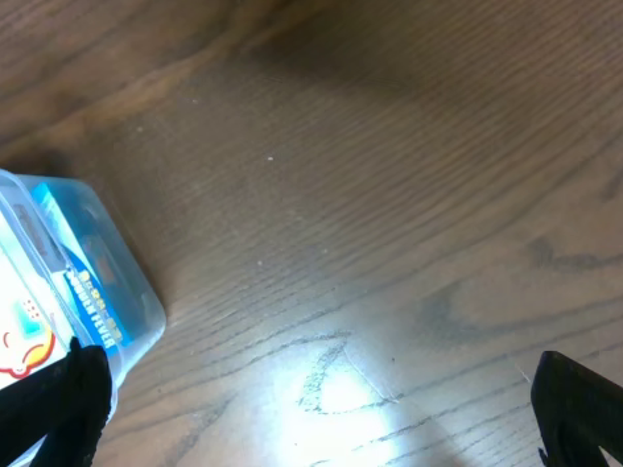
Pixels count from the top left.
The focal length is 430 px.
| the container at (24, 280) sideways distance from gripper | left 13.7 cm |
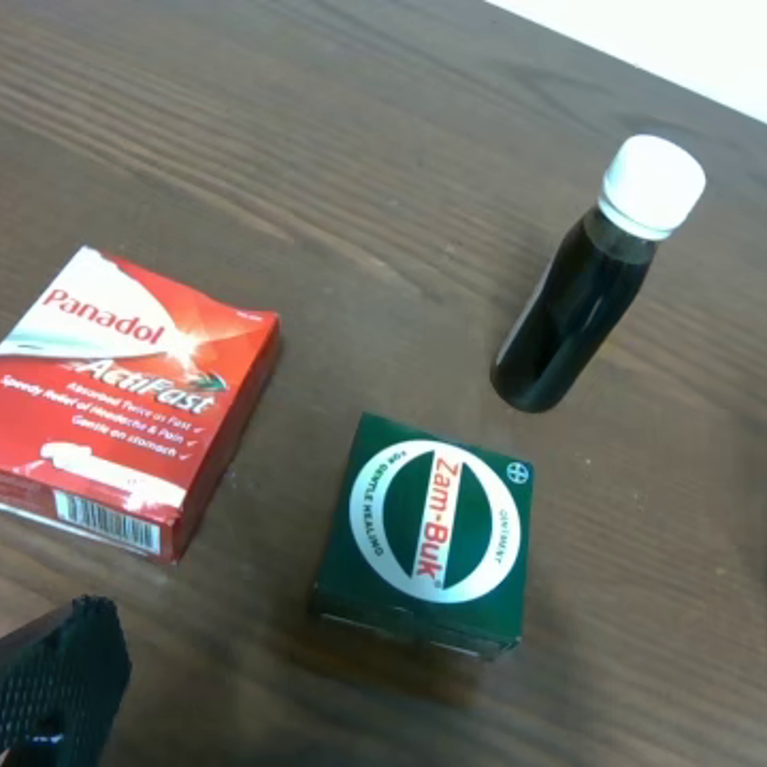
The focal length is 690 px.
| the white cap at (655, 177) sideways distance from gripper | right 7.0 cm |
